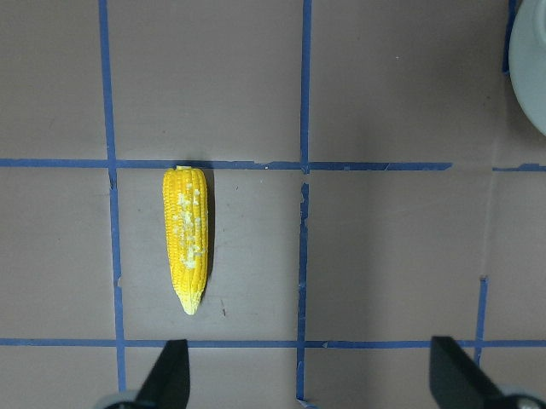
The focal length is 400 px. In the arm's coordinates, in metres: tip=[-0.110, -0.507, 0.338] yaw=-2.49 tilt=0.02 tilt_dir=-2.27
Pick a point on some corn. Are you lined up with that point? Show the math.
Corn: pixel (184, 183)
Spot straight below the gripper: (281, 222)
Offset right in the picture ≈ -0.110 m
Offset up in the picture ≈ 0.054 m
Picture right, in the arm's axes = (cos(yaw), sin(yaw)) = (cos(-2.49), sin(-2.49)) = (-0.795, -0.606)
Picture up, in the arm's axes = (-sin(yaw), cos(yaw)) = (0.606, -0.795)
Move = offset right × picture right + offset up × picture up = -0.110 × (-0.795, -0.606) + 0.054 × (0.606, -0.795) = (0.120, 0.024) m
Target = tip + move = (-0.110, -0.507) + (0.120, 0.024) = (0.010, -0.483) m
Distance to move = √(0.120² + 0.024²) = 0.122 m
Lined up (within 0.02 m)? 0.122 ≥ 0.02, so no
